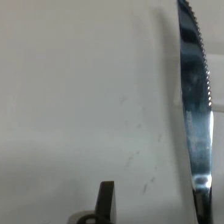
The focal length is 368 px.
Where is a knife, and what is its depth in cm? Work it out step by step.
Location: (197, 116)
Edge pixels: (184, 124), (213, 121)
Size in the image = sqrt((213 - 184)**2 + (124 - 121)**2) = 29 px
True size ~ 1.7 cm
Depth = focal length * true size / size in the image = 368 * 1.7 / 29 = 21.6 cm
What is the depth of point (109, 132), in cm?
23.9
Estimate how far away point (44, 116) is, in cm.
24.5
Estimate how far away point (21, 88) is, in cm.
24.9
